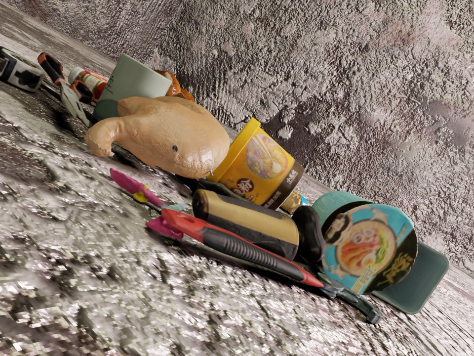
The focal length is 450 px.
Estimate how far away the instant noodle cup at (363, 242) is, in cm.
56.1
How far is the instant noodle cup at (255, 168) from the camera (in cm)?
70.7
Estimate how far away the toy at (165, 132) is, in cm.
54.5
